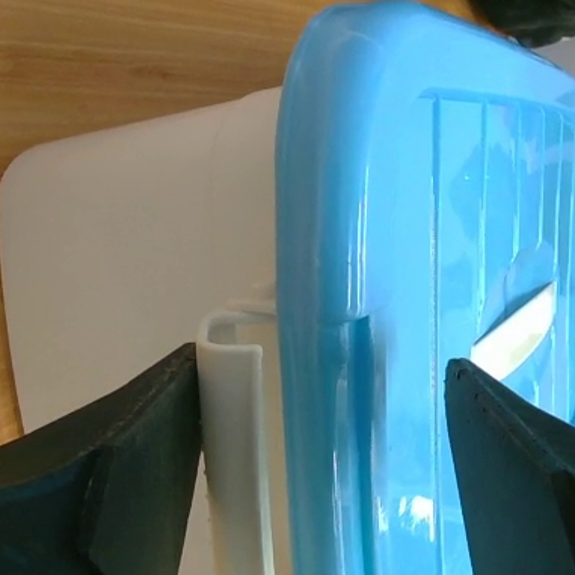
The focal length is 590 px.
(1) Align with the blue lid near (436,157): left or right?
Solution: Easy: right.
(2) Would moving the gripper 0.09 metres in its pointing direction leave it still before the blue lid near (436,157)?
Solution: no
